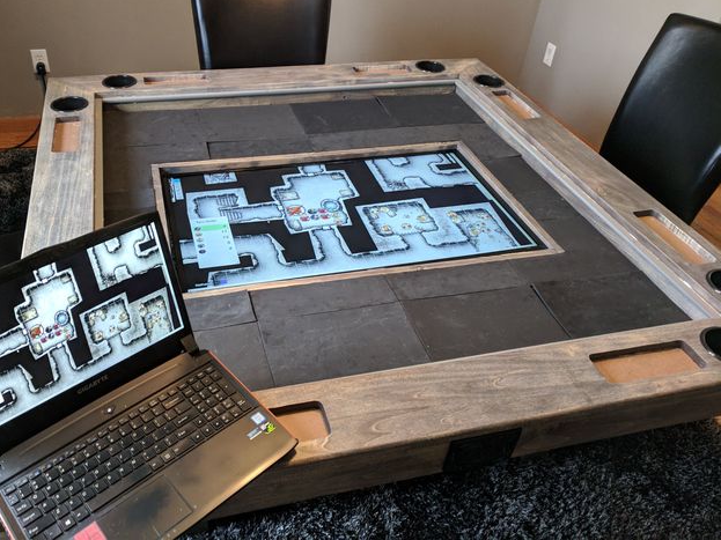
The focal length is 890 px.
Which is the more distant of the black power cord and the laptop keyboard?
black power cord
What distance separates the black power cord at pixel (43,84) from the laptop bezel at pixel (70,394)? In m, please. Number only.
1.867
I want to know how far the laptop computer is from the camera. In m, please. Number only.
1.128
